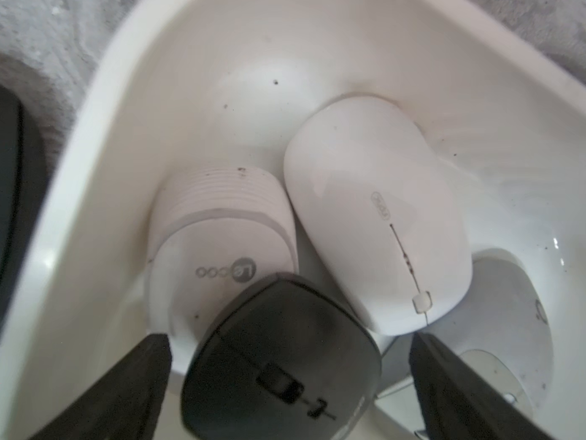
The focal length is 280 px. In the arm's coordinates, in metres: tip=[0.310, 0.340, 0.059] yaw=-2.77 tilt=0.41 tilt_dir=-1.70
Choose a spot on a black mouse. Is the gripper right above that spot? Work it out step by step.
Black mouse: pixel (281, 354)
Spot straight below the gripper: (294, 348)
Error right in the picture ≈ -0.006 m
Error up in the picture ≈ 0.002 m
Picture right, in the arm's axes = (cos(yaw), sin(yaw)) = (cos(-2.77), sin(-2.77)) = (-0.932, -0.363)
Picture up, in the arm's axes = (-sin(yaw), cos(yaw)) = (0.363, -0.932)
Move = error right · picture right + error up · picture up = -0.006 · (-0.932, -0.363) + 0.002 · (0.363, -0.932) = (0.006, 0.000) m
Goal = tip + move = (0.310, 0.340) + (0.006, 0.000) = (0.316, 0.340) m
Length of the move = √(0.006² + 0.000²) = 0.006 m
Lined up (within 0.02 m)? 0.006 < 0.02, so yes
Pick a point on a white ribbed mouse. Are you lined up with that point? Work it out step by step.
White ribbed mouse: pixel (219, 234)
Spot straight below the gripper: (294, 348)
Error right in the picture ≈ -0.024 m
Error up in the picture ≈ 0.034 m
Picture right, in the arm's axes = (cos(yaw), sin(yaw)) = (cos(-2.77), sin(-2.77)) = (-0.932, -0.363)
Picture up, in the arm's axes = (-sin(yaw), cos(yaw)) = (0.363, -0.932)
Move = error right · picture right + error up · picture up = -0.024 · (-0.932, -0.363) + 0.034 · (0.363, -0.932) = (0.035, -0.023) m
Goal = tip + move = (0.310, 0.340) + (0.035, -0.023) = (0.345, 0.317) m
Length of the move = √(0.035² + (-0.023)²) = 0.042 m
Lined up (within 0.02 m)? 0.042 ≥ 0.02, so no
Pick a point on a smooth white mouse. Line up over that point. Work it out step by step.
Smooth white mouse: pixel (377, 208)
Spot straight below the gripper: (294, 348)
Error right in the picture ≈ 0.037 m
Error up in the picture ≈ 0.040 m
Picture right, in the arm's axes = (cos(yaw), sin(yaw)) = (cos(-2.77), sin(-2.77)) = (-0.932, -0.363)
Picture up, in the arm's axes = (-sin(yaw), cos(yaw)) = (0.363, -0.932)
Move = error right · picture right + error up · picture up = 0.037 · (-0.932, -0.363) + 0.040 · (0.363, -0.932) = (-0.020, -0.051) m
Goal = tip + move = (0.310, 0.340) + (-0.020, -0.051) = (0.290, 0.289) m
Length of the move = √((-0.020)² + (-0.051)²) = 0.055 m
Already lined up (within 0.02 m)? 0.055 ≥ 0.02, so no
